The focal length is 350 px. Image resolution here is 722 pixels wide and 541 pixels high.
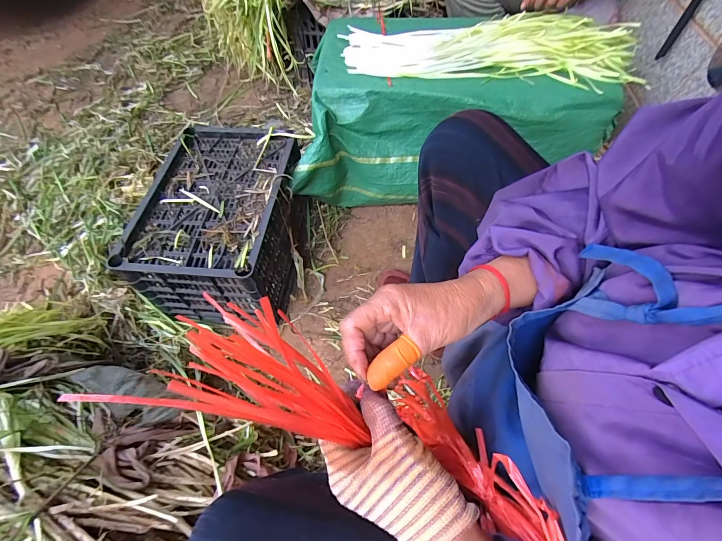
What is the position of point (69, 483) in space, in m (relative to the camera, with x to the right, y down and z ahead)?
(-0.349, 0.256, 0.422)

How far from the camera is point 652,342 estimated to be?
0.228 metres

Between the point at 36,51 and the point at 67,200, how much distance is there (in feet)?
2.910

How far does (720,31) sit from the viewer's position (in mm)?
706

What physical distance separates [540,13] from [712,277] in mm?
871

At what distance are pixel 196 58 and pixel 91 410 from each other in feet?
4.289

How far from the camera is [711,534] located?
0.144m

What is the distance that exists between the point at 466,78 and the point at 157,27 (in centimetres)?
137.5

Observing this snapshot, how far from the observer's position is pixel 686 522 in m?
0.154

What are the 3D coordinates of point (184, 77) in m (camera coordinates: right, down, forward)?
(-0.642, -0.702, 1.284)

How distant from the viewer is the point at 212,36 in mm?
1383

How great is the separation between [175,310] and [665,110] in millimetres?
844

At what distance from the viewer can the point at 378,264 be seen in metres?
0.884

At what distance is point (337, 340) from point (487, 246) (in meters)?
0.498

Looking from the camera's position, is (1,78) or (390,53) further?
(1,78)

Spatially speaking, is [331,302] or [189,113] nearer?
[331,302]

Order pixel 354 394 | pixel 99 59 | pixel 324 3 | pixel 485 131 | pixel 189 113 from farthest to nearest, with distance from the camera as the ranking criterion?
pixel 99 59 → pixel 189 113 → pixel 324 3 → pixel 485 131 → pixel 354 394

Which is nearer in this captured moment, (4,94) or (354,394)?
(354,394)

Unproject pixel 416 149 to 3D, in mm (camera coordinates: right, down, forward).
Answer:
(130, -283, 827)

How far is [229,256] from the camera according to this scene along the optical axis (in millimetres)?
651

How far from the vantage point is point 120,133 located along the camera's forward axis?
1123 millimetres

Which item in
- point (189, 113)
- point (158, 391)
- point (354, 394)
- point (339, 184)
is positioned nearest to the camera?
point (354, 394)

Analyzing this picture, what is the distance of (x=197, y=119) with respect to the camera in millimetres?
1173
